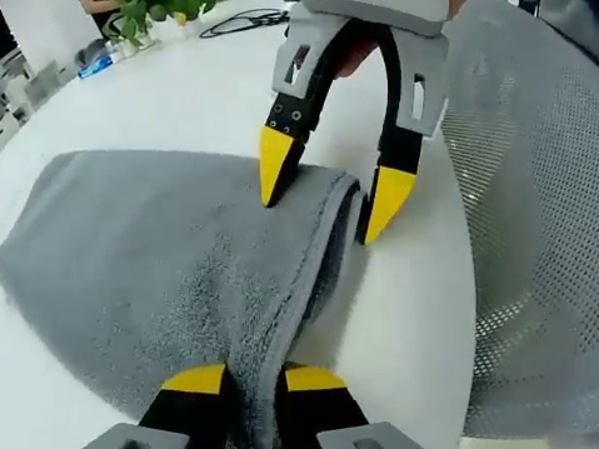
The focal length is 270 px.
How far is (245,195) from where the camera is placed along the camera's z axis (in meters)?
0.169

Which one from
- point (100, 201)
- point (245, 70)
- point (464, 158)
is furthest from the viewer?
point (245, 70)

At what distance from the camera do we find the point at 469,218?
167 mm

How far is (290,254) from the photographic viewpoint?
0.445 feet

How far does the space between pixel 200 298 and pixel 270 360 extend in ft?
0.165

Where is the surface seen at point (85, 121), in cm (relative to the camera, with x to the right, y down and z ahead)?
(-36.6, -19.4, 32.9)

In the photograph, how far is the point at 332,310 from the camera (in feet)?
0.448

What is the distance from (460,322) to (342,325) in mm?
73

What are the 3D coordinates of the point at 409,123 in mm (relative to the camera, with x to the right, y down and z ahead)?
(61, -55, 129)

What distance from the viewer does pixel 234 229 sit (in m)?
0.151

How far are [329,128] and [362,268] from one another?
0.136 metres

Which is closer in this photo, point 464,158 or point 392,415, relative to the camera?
point 392,415

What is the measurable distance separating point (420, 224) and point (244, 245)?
0.115 m

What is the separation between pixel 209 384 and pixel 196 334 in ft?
0.128

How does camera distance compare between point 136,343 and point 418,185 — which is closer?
point 136,343

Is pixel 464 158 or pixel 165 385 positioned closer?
pixel 165 385

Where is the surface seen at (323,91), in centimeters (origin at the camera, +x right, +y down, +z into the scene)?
(1.7, -8.2, 15.0)

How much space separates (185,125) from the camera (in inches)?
9.95

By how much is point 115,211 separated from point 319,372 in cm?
17.8

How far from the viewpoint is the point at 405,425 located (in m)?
0.097

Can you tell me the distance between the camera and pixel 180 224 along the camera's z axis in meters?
0.156

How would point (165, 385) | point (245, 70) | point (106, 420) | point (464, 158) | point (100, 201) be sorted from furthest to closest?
point (245, 70) > point (464, 158) > point (100, 201) > point (106, 420) > point (165, 385)

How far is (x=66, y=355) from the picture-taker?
0.102 meters
